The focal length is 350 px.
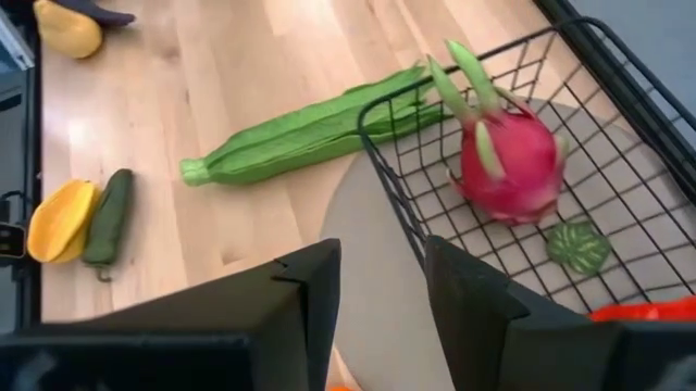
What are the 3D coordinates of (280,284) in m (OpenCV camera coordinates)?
(-0.012, 0.016, 0.062)

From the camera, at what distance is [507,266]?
1.156 feet

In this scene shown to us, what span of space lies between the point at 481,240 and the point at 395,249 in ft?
0.29

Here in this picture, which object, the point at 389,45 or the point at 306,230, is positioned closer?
the point at 306,230

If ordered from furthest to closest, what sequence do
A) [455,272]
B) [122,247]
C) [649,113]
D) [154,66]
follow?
[154,66], [122,247], [649,113], [455,272]

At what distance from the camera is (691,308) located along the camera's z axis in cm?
24.4

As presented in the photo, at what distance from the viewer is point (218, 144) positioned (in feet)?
1.53

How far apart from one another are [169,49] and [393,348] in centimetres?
53.5

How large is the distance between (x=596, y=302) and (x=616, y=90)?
0.24 m

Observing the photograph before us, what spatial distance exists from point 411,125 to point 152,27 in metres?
0.46

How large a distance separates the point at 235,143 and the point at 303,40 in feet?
0.66

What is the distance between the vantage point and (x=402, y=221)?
25.5 cm

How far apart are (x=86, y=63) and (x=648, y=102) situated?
30.69 inches

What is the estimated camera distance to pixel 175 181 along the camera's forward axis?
0.46 metres

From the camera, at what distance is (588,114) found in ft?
1.24

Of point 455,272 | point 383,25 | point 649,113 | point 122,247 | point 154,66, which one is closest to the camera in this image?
point 455,272

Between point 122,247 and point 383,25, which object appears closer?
point 122,247

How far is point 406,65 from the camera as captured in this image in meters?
0.46

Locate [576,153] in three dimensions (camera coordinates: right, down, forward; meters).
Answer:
(0.249, -0.045, 0.379)

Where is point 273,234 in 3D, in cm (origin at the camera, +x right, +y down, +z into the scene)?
(-8.6, 4.5, 40.9)

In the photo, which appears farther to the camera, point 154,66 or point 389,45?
point 154,66

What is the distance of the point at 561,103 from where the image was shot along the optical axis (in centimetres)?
40.1

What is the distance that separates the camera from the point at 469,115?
0.965ft
